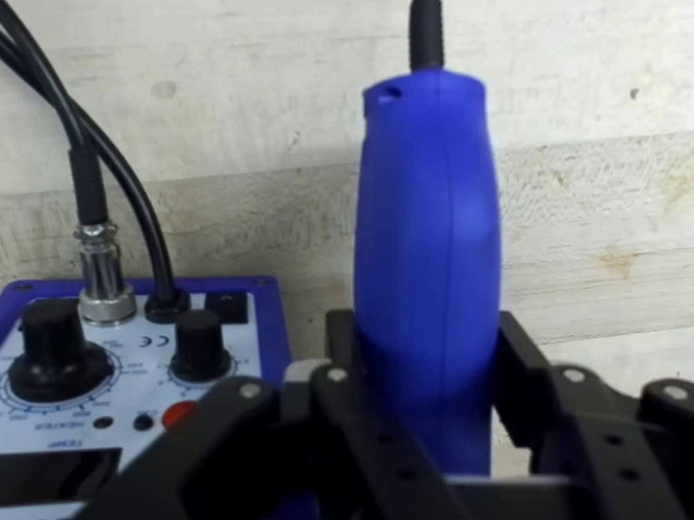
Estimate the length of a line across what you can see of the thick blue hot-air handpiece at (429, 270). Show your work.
Actual size ≈ 3.4 cm
Opposite edges: (355, 268), (499, 272)
Apparent size = sqrt((499 - 355)^2 + (272 - 268)^2) = 144 px
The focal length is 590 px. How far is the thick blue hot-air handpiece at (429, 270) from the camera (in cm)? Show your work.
Distance from the camera = focal length * actual size / apparent size = 590 * 3.4 / 144 = 13.9 cm
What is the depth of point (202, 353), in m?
0.167
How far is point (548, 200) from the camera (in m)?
0.238
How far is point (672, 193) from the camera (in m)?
0.245
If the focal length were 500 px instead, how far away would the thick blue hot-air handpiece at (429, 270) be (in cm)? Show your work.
Distance from the camera = focal length * actual size / apparent size = 500 * 3.4 / 144 = 11.8 cm
